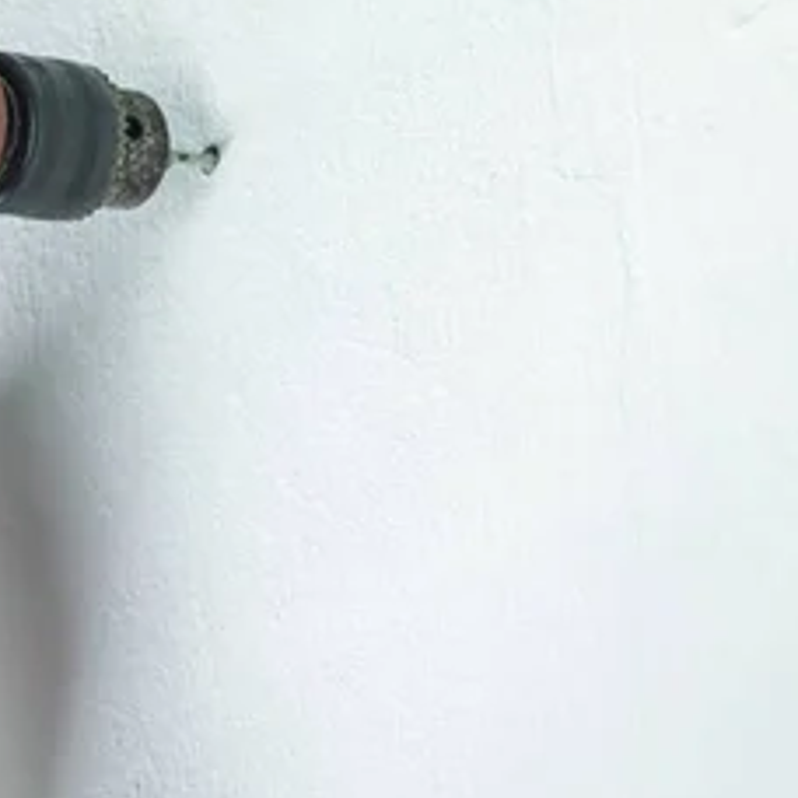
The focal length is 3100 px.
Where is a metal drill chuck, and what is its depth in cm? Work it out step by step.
Location: (75, 141)
Edges: (12, 124), (166, 169)
Span in pixels = √((166 - 12)² + (169 - 124)²) = 160 px
Physical span ≈ 5.2 cm
Depth = focal length · physical span / span in pixels = 3100 · 5.2 / 160 = 100.8 cm
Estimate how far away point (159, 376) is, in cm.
101.8
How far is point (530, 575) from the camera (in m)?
0.895
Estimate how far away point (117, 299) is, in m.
1.038
